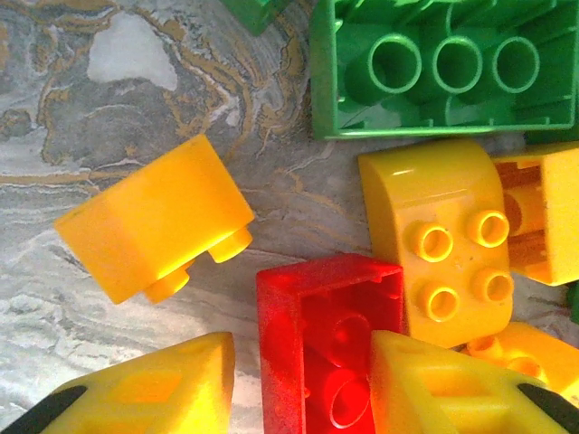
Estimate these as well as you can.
[request] Which would the camera see as farther away: the hollow-side-up red brick near column 290, row 316 or point column 550, row 312?
[reply] Point column 550, row 312, it's more distant.
[request] What's the camera depth reading for point column 238, row 297?
[reply] Somewhere near 103 mm.
[request] Tell me the distance from the viewpoint to point column 280, row 118.
[reply] Point column 280, row 118 sits about 98 mm away.
[request] quick q: point column 317, row 129 under 220 mm from the cam?
[reply] yes
[request] Range to point column 119, row 83?
[reply] 90 mm or so.
[request] How far does the hollow-side-up red brick near column 290, row 316 sit from point column 550, row 312?
[reply] Approximately 104 mm.
[request] Tell me how far into the scene point column 352, row 112 sits, measured from the camera.
[reply] I'd estimate 96 mm.
